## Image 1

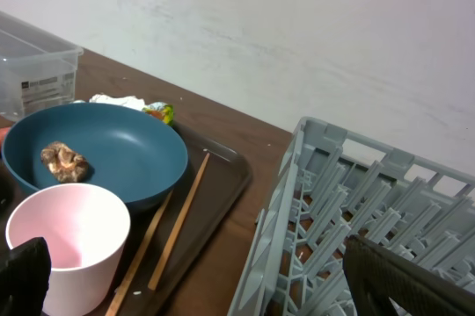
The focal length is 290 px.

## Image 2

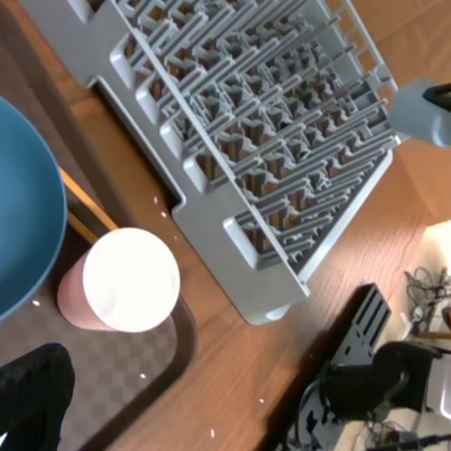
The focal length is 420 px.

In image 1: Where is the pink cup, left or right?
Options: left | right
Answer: left
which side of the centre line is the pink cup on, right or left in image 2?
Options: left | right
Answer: left
